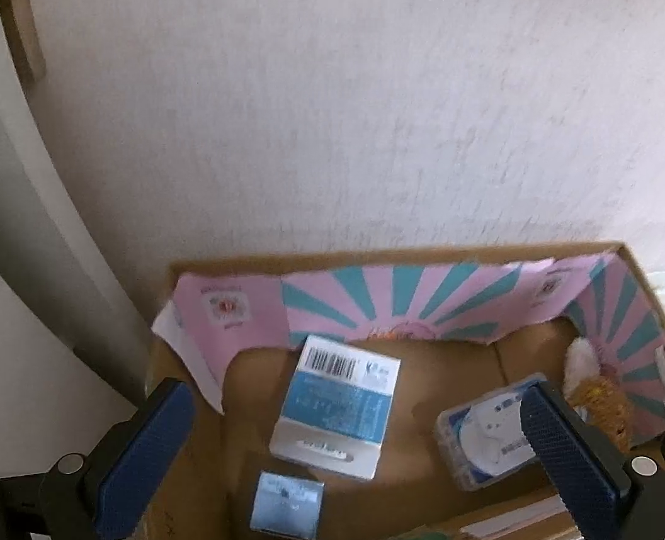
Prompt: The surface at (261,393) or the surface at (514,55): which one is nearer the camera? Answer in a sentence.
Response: Depth-wise, of the surface at (261,393) and the surface at (514,55), the nearer is the surface at (514,55).

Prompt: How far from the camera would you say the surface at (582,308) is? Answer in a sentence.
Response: The surface at (582,308) is at a depth of 22.8 centimetres.

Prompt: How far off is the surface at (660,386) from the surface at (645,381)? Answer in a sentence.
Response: Measured point to point, the surface at (645,381) and the surface at (660,386) are 1.3 centimetres apart.

